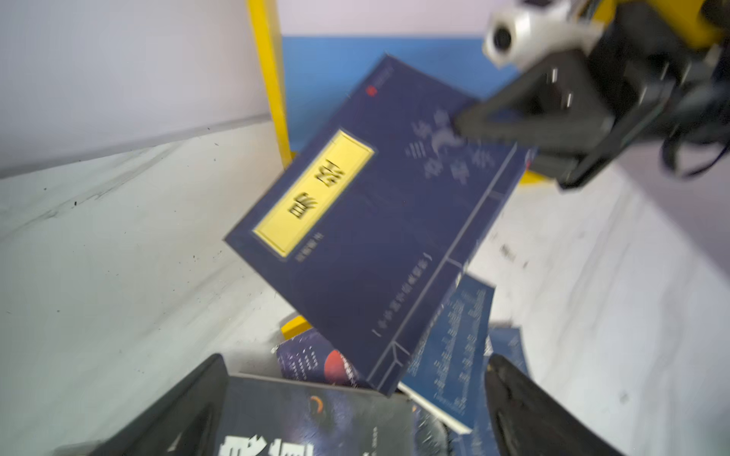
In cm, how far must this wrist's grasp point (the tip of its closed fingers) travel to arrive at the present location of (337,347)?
4.0

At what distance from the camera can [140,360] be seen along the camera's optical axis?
0.312 metres

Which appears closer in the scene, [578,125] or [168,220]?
[578,125]

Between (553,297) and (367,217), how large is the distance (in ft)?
1.308

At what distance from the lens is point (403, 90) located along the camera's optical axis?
19.4 centimetres

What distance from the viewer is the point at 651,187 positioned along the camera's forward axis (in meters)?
0.519

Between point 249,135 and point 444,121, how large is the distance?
411 mm

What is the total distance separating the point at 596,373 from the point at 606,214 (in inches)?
11.07

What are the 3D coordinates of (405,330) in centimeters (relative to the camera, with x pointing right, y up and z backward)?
(2.4, -4.9, -12.9)

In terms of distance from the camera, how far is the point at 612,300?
1.331 feet

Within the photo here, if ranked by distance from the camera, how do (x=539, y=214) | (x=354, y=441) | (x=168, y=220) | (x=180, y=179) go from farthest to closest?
(x=539, y=214)
(x=180, y=179)
(x=168, y=220)
(x=354, y=441)

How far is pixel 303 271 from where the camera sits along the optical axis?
0.488ft

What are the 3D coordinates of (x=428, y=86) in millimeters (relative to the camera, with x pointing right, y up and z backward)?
(53, 97, -194)

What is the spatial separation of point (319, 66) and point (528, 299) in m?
0.446

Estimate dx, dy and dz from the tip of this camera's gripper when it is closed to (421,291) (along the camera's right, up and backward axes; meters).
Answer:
(0.034, 0.018, -0.041)

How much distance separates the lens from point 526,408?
7.3cm

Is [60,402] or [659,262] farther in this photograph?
[659,262]

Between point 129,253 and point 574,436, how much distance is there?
48.7 cm

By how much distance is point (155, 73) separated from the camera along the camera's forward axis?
0.397m

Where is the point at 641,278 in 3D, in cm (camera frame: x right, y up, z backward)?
(47.3, -8.5, -42.7)

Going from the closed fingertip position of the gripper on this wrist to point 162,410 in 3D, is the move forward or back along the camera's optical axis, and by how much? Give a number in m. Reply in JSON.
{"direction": "back", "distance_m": 0.026}

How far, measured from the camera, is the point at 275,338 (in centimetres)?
33.6

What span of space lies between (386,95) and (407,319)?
5.92 inches

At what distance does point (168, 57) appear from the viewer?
1.270 feet

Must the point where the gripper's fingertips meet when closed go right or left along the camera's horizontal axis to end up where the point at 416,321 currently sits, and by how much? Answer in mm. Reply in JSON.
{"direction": "right", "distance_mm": 30}

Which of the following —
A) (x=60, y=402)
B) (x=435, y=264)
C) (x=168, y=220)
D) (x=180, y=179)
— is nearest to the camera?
(x=435, y=264)
